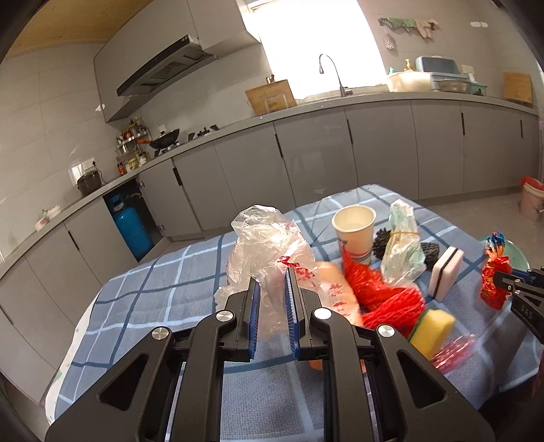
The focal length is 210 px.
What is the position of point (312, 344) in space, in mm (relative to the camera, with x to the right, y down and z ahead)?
(15, 41, 62)

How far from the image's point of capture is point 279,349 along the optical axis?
230mm

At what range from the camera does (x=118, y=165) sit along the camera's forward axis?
178.6 cm

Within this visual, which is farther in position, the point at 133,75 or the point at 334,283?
the point at 133,75

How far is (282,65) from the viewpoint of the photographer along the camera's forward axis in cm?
137.8

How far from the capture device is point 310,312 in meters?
0.080

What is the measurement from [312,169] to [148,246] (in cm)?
157.7

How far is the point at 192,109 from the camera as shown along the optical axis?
5.663ft

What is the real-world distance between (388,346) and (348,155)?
1248 mm

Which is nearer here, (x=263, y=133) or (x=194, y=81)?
(x=263, y=133)

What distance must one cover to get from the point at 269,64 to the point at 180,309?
1.825 meters

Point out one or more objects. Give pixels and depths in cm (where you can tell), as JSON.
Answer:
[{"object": "window", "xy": [316, 44]}, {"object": "yellow sponge", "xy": [433, 331], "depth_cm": 12.0}]

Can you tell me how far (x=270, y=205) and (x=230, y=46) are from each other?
134.8 cm

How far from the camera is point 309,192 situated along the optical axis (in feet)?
4.330

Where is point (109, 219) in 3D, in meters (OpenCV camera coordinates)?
(-1.220, -0.030, 1.268)

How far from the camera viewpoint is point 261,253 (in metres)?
0.136

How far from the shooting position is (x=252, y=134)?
120.7cm

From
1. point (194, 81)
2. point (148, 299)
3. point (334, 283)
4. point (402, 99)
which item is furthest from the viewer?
point (194, 81)
